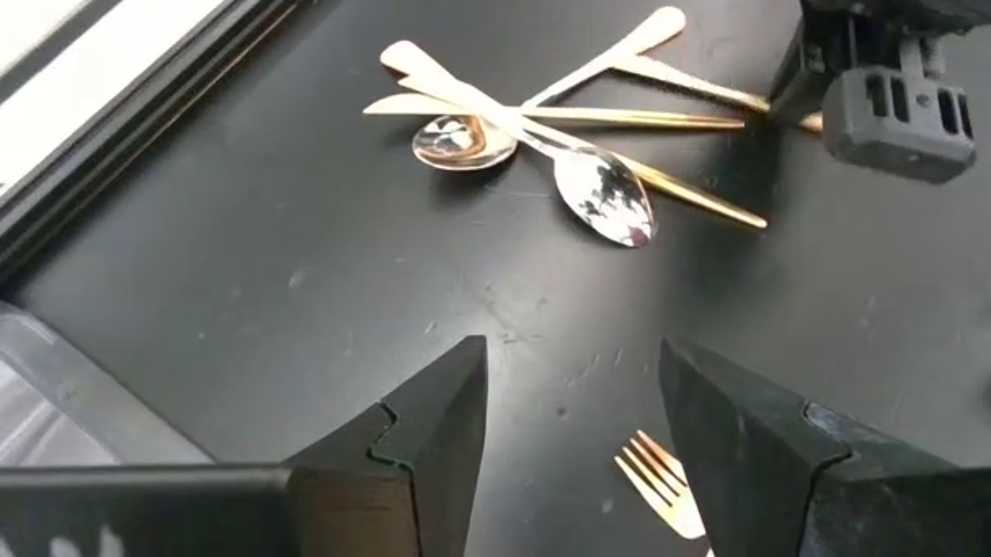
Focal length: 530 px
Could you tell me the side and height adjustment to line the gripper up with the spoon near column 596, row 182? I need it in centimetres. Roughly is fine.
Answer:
3 centimeters right; 0 centimeters up.
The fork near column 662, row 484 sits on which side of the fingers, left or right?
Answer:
Right.
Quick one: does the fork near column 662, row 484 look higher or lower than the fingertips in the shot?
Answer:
Lower.
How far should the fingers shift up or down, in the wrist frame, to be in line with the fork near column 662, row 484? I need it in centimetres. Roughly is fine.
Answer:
12 centimeters down.
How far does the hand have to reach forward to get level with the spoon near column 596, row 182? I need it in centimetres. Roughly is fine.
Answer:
19 centimeters.
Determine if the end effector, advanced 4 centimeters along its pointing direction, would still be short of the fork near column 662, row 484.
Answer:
Yes.
